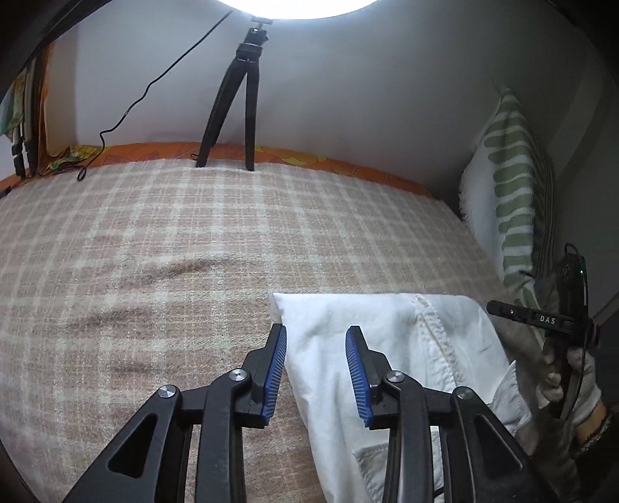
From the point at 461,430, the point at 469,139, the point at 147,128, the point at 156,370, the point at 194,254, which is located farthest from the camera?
the point at 469,139

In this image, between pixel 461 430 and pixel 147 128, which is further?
pixel 147 128

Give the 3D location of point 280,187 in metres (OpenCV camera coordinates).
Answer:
(-0.044, -0.108, 0.306)

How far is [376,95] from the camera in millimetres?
345

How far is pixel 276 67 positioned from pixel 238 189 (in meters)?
0.227

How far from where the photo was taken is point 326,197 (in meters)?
0.318

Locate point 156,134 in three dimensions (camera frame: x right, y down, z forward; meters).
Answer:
(-0.281, -0.240, 0.308)

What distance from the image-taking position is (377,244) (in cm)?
28.6

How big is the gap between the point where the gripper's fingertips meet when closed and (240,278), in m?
0.098

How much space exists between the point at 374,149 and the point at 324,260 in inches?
13.28

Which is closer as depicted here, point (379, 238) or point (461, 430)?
point (461, 430)

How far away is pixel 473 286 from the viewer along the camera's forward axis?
306 millimetres

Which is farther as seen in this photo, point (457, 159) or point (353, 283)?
point (457, 159)

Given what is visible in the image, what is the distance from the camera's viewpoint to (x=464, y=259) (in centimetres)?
34.4

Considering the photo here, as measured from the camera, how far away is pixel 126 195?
0.743 feet

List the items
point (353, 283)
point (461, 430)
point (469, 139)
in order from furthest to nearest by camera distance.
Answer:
point (469, 139), point (353, 283), point (461, 430)

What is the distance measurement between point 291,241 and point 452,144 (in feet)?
1.601

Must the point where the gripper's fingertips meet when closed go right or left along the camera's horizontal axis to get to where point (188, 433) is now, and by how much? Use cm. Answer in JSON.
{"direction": "left", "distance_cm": 4.1}

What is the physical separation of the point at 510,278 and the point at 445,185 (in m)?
0.298

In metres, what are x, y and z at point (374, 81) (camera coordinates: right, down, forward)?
(0.111, -0.335, 0.321)

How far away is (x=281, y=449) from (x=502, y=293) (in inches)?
17.17

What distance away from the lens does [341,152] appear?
1.440 ft

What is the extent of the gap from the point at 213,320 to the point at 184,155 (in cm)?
29.1

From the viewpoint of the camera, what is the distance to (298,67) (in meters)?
0.286

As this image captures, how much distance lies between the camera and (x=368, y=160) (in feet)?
1.520

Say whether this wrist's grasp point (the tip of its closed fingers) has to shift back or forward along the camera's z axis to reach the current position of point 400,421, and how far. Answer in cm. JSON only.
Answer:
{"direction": "back", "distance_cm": 7.6}

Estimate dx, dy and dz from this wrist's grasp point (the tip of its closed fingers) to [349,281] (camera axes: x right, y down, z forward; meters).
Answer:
(0.037, -0.020, 0.103)
